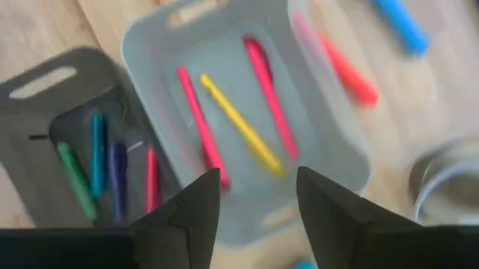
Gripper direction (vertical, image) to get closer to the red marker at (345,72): up.
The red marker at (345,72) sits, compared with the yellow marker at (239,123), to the right in the photo.
